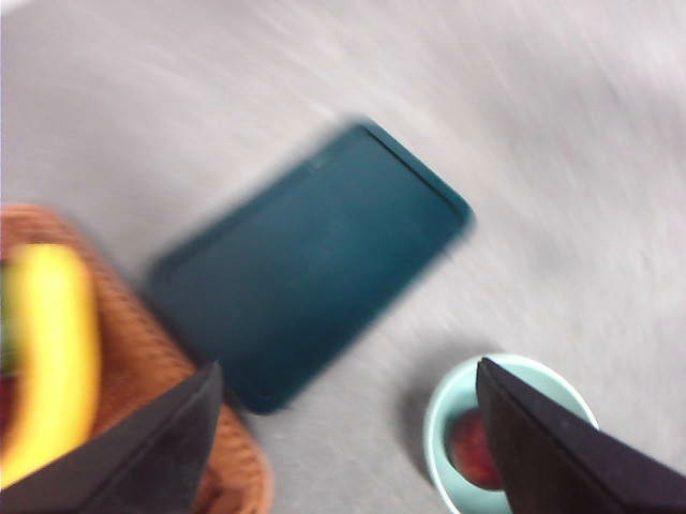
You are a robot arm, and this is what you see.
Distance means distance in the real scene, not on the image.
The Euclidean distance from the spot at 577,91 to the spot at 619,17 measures 14.2 centimeters.
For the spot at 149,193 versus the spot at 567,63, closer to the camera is the spot at 149,193.
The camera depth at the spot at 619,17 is 58.9 centimeters.
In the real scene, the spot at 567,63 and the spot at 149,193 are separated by 46.9 centimeters, point to point.
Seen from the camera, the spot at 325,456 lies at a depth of 36.4 centimeters.
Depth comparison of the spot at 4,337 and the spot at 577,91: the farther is the spot at 577,91.
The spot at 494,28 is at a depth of 56.7 centimeters.
